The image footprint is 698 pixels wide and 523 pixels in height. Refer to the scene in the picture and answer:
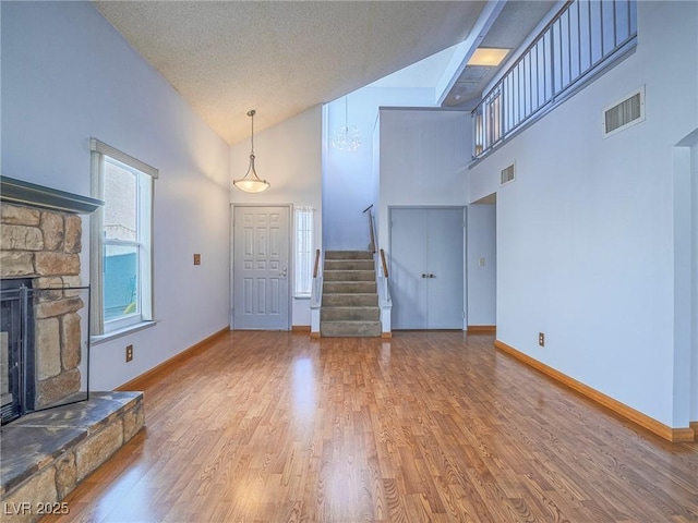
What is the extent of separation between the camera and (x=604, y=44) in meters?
3.98

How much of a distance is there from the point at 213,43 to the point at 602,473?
4440 mm

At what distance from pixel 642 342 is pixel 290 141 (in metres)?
5.33

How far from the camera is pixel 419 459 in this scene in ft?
6.95

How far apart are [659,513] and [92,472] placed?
272cm

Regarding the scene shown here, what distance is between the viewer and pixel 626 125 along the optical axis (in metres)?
2.70

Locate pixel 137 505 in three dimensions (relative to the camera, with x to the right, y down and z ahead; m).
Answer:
(-0.96, 1.11, 1.72)

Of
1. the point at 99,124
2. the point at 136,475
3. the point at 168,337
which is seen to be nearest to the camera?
the point at 136,475

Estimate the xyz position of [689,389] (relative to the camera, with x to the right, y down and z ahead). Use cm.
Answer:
(212, 80, 235)

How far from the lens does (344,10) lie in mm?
3762

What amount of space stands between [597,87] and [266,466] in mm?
3637

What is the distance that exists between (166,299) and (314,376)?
1.77 m

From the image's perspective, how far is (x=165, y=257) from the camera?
3.95 meters

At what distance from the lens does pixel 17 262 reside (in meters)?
2.02

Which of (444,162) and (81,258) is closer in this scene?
(81,258)

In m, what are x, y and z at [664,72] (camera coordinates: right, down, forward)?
(1.97, -1.18, 2.35)

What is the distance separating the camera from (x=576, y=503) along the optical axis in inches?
67.9

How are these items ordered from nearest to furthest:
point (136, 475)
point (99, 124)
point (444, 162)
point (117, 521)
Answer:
point (117, 521)
point (136, 475)
point (99, 124)
point (444, 162)

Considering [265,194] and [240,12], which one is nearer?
[240,12]

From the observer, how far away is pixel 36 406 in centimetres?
215

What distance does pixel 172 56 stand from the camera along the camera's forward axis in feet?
11.8

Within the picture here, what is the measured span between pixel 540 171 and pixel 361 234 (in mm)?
4645

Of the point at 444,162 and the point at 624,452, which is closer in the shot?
the point at 624,452
